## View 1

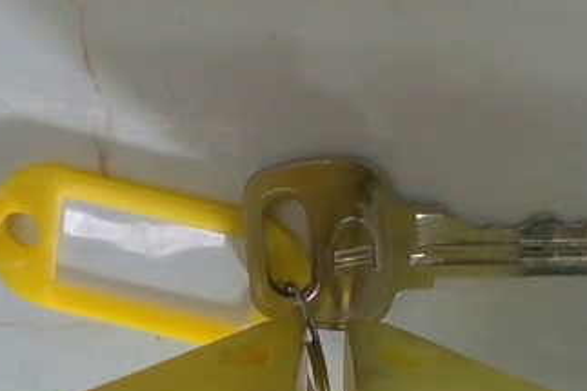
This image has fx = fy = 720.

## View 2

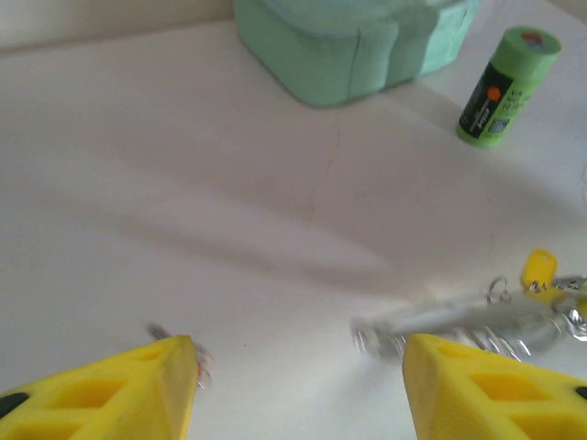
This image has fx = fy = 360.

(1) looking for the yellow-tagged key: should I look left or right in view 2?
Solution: right
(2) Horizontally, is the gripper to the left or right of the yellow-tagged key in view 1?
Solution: right
